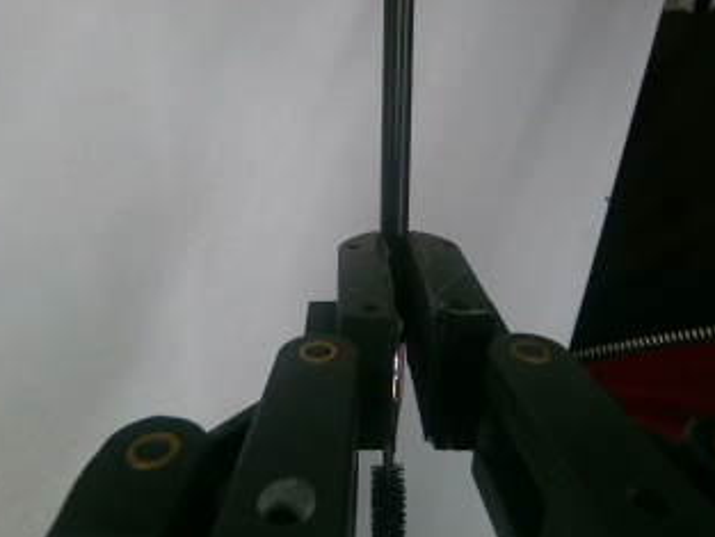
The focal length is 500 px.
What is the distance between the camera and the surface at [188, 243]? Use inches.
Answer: 6.8 inches.
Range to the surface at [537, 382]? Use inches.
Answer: 2.6 inches.
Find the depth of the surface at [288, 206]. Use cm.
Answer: 18.5 centimetres.
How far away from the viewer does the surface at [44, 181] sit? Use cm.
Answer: 16.3 centimetres.
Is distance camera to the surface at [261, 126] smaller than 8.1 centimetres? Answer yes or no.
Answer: No.
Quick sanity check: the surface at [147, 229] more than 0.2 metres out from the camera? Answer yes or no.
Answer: No.
